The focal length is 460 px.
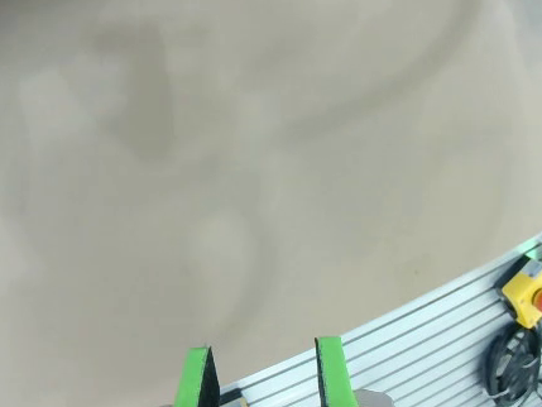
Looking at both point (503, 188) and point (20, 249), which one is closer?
point (20, 249)

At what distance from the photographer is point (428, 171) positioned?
0.40 m

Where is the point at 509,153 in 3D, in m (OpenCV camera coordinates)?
(0.239, -0.054, 0.416)

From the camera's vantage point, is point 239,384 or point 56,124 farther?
point 239,384

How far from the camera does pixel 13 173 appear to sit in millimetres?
304

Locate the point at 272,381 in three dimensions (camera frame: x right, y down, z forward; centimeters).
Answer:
(0.2, 23.7, 58.1)

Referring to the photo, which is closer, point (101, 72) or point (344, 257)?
point (101, 72)

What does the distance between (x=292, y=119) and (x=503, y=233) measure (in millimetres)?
263

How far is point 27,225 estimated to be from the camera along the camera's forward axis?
316 mm

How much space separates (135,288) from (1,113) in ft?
0.57

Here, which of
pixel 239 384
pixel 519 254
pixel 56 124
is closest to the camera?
pixel 56 124

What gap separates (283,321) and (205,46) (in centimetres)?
24.1

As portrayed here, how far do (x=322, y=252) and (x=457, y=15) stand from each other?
0.24 meters

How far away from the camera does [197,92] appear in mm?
327

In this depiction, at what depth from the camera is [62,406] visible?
1.187 feet

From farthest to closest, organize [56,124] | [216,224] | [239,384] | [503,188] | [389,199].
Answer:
[239,384]
[503,188]
[389,199]
[216,224]
[56,124]

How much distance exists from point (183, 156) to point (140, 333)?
0.15 meters

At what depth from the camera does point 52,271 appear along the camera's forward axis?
331 millimetres

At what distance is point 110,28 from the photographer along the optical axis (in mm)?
298

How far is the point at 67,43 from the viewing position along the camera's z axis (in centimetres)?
29.2

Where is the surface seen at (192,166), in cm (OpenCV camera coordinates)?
(-5.9, -2.8, 34.0)

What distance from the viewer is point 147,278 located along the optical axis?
354mm

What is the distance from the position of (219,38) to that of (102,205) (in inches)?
5.93
